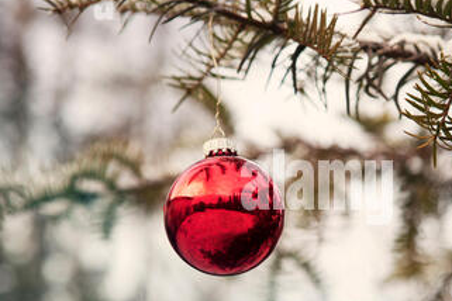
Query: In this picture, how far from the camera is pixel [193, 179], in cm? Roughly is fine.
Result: Roughly 43 centimeters.
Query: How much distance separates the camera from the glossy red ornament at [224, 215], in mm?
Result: 424 millimeters.
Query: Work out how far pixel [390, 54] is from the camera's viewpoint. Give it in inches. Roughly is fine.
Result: Somewhere near 17 inches.
